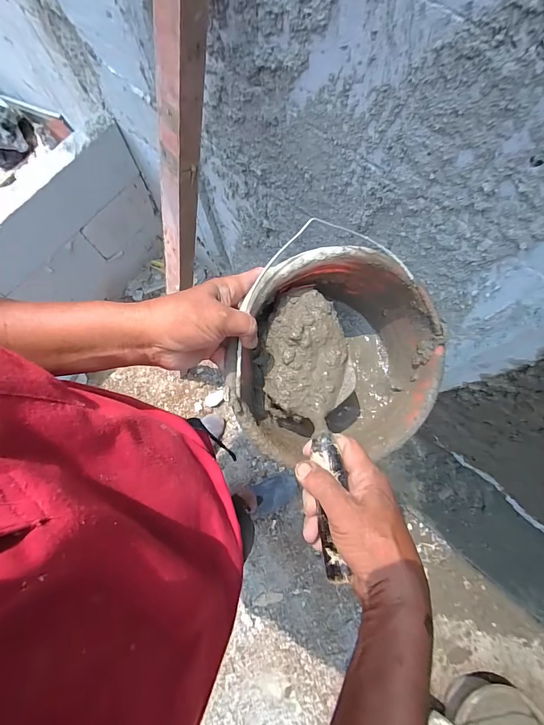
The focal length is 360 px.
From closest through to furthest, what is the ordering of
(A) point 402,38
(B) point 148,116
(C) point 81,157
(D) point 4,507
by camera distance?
(D) point 4,507 < (A) point 402,38 < (B) point 148,116 < (C) point 81,157

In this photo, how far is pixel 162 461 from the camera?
0.33 meters

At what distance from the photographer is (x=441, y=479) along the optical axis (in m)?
1.36

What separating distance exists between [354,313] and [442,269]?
0.22 meters

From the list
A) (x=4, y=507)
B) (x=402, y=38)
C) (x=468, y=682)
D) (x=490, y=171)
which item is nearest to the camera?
(x=4, y=507)

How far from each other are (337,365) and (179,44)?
48.8 centimetres

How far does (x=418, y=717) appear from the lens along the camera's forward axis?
21.8 cm

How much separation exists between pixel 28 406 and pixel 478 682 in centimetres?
172.6

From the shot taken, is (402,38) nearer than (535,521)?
Yes

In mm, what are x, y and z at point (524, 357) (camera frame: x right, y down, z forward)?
(438, -9, 621)

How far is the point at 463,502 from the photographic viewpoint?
1.34m

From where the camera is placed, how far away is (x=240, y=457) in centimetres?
137.4

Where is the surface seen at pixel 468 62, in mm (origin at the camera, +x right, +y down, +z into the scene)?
(195, -297, 355)

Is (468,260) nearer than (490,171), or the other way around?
(490,171)

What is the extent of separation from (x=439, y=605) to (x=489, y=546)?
289 mm

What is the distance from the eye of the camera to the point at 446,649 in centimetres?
130.5

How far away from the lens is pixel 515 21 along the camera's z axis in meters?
0.31

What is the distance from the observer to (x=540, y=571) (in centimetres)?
135.8

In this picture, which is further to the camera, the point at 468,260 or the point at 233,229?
the point at 233,229

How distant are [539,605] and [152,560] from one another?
1.75m

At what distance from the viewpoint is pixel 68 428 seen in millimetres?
252

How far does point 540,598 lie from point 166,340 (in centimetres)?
178.2

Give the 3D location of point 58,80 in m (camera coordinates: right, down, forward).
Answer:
(-0.688, -0.911, 1.156)
